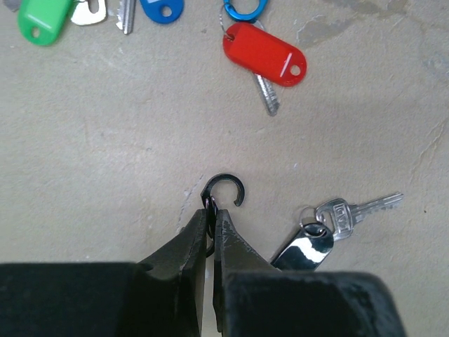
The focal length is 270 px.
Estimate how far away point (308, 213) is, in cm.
15.9
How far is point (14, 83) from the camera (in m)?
0.148
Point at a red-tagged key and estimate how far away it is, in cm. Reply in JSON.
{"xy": [255, 49], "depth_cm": 14.6}
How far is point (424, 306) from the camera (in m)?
0.166
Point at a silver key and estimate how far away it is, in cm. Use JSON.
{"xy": [346, 215], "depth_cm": 15.9}
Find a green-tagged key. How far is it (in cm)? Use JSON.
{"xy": [41, 17], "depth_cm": 14.1}
